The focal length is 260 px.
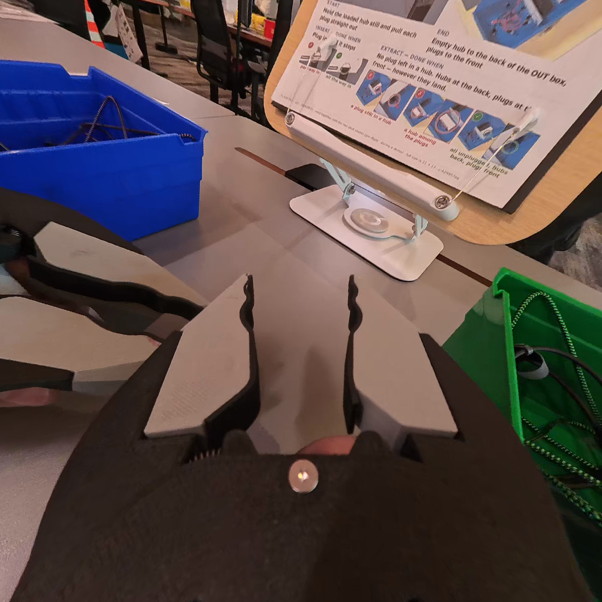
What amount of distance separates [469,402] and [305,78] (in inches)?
14.14

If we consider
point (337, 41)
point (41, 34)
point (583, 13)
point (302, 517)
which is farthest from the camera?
point (41, 34)

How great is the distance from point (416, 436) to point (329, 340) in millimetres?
186

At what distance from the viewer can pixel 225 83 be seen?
2.29m

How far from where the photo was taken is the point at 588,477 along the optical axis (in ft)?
0.46

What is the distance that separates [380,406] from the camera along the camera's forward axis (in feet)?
0.22

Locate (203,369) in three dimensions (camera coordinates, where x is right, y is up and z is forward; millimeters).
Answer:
(-29, -21, 77)

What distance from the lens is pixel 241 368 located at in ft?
0.25

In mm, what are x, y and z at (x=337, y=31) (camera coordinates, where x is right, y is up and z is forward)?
(38, 288, 273)

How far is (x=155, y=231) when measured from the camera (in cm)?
29.1

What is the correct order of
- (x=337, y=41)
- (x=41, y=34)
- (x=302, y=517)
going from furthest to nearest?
(x=41, y=34), (x=337, y=41), (x=302, y=517)

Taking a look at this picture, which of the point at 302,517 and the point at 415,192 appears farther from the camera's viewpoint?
the point at 415,192

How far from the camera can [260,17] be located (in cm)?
222.5

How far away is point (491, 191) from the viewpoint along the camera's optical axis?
0.22 meters

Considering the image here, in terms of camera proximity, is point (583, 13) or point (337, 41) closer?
point (583, 13)

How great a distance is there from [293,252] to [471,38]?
0.822 feet

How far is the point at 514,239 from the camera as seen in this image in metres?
0.22

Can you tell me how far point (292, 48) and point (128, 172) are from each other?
0.796ft

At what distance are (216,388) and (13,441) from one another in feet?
0.57

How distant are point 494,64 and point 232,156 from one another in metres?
0.40

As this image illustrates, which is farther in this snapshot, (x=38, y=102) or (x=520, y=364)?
(x=38, y=102)

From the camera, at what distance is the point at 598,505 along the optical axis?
19.6 centimetres

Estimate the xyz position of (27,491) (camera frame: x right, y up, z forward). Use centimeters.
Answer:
(-14.7, -10.2, 13.7)
